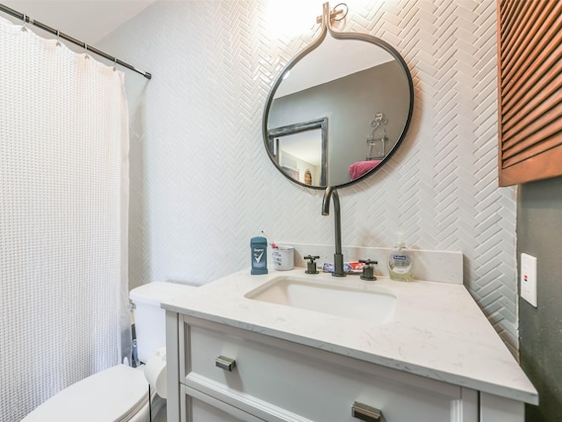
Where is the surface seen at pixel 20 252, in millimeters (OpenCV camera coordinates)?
(-1108, 176, 1001)

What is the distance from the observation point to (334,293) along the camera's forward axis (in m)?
0.85

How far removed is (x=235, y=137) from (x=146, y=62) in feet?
2.94

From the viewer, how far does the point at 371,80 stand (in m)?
0.95

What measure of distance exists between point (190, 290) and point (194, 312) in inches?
27.3

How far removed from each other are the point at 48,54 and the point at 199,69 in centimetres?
68

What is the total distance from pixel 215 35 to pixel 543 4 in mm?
1257

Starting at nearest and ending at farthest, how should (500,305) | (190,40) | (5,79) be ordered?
(500,305), (5,79), (190,40)

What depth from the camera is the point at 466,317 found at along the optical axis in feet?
1.91

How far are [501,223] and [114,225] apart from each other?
1687mm

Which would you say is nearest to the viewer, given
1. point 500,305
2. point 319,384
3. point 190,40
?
point 319,384

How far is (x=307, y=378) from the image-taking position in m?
0.52

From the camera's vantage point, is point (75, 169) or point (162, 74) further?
point (162, 74)

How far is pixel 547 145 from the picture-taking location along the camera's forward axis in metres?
0.49

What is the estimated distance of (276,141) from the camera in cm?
112

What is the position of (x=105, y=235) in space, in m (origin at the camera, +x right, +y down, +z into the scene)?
(-0.95, 0.13, 1.29)

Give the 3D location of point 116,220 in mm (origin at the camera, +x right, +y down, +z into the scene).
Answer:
(-918, 55, 1333)

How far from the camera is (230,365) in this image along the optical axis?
58 cm

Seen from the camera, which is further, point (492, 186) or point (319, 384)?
point (492, 186)

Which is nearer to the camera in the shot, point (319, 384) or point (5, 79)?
point (319, 384)

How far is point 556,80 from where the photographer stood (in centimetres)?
46

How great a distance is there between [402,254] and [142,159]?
1.56 metres

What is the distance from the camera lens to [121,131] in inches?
54.6
